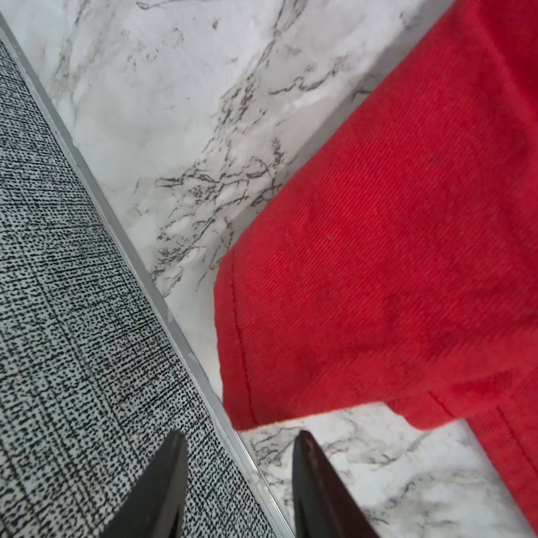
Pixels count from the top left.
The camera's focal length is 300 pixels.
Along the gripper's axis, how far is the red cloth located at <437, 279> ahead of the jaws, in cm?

2.1 centimeters

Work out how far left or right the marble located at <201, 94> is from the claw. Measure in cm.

1.6 centimeters left

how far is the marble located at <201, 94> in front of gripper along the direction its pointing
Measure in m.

0.115 meters

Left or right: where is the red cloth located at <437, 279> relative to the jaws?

Right

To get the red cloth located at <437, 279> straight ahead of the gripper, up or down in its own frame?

Up

